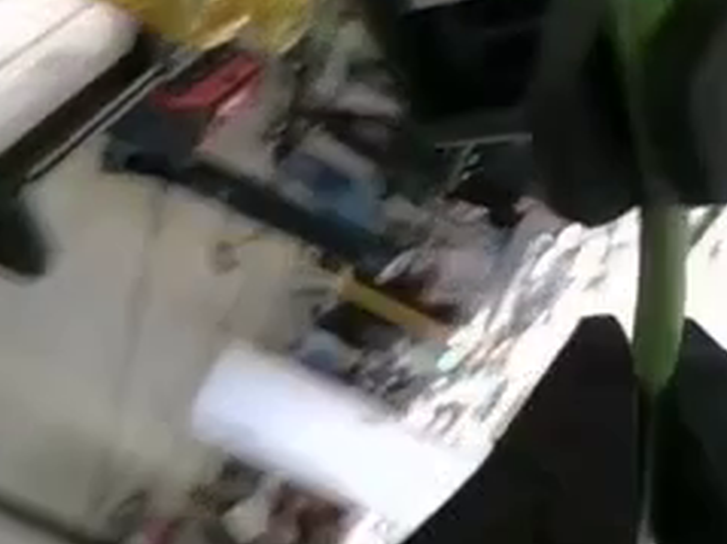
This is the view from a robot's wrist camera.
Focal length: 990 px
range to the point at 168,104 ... 276.4 centimeters
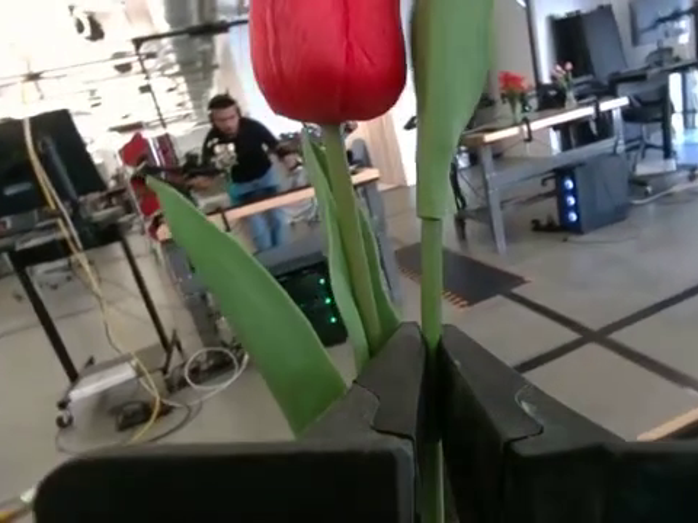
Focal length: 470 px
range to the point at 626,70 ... 333.9 centimeters
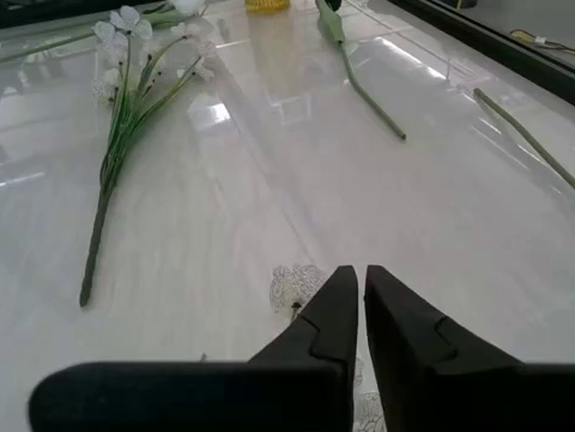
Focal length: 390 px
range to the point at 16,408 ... 18.4 centimeters
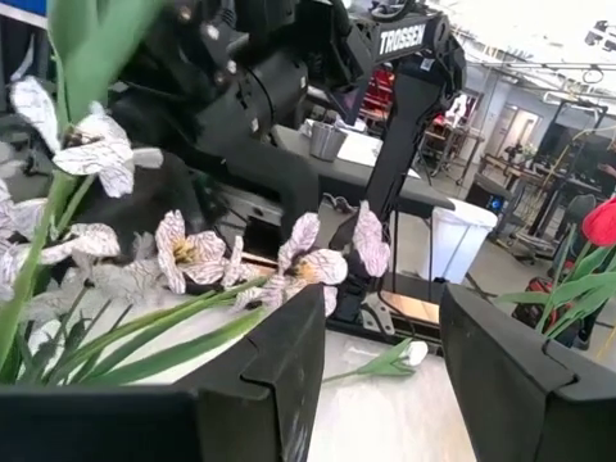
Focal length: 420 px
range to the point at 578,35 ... 406.4 centimeters
